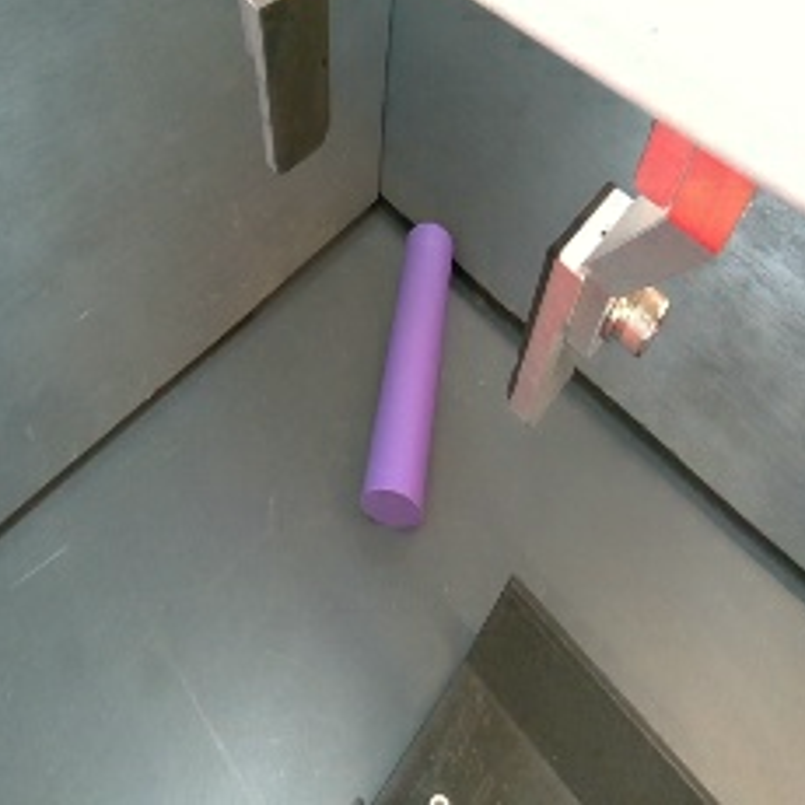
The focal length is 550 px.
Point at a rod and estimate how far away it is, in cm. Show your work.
Pixel: (411, 372)
Edges: (386, 372), (438, 379)
Size in pixels = √((438 − 386)² + (379 − 372)²) = 52 px
True size ≈ 3.0 cm
Depth = focal length × true size / size in pixels = 550 × 3.0 / 52 = 31.7 cm
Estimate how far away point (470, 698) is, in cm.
25.4
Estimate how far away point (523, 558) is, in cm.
29.2
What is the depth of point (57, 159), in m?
0.299
